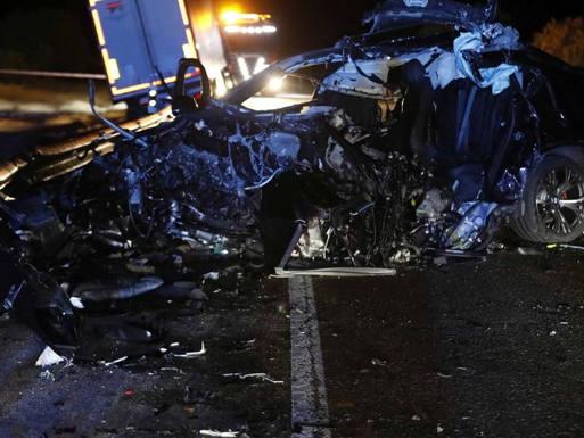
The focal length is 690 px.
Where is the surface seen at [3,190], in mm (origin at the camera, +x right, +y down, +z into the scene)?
(-2869, -284, 6760)

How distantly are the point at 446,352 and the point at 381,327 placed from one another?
50cm

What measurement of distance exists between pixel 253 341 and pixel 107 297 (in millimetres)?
1294

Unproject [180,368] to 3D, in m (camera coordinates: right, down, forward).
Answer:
(-0.65, 0.87, 3.97)

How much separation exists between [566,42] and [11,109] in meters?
12.5

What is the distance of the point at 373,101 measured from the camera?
631 cm

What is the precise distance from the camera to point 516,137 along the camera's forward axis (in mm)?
5630

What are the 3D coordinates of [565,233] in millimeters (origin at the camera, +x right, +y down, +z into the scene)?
(2348, 127, 5965)

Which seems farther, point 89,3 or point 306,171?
point 89,3

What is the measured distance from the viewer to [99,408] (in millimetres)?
3562

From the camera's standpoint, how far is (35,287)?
162 inches

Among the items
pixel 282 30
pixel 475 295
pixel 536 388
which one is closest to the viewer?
pixel 536 388

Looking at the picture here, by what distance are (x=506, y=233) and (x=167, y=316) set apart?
331 cm

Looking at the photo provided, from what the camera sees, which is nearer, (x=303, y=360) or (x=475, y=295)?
(x=303, y=360)

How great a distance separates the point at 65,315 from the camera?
4.12 meters

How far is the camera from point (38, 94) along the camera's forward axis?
18.0 meters

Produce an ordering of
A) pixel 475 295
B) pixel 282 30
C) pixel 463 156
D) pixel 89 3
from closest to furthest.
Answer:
pixel 475 295 < pixel 463 156 < pixel 89 3 < pixel 282 30

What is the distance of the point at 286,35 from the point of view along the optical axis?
88.5 feet

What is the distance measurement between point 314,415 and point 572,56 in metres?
13.6

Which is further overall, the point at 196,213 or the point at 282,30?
the point at 282,30

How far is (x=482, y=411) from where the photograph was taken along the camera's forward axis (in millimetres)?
3485

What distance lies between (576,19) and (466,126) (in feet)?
37.4

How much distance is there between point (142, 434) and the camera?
3.33 meters
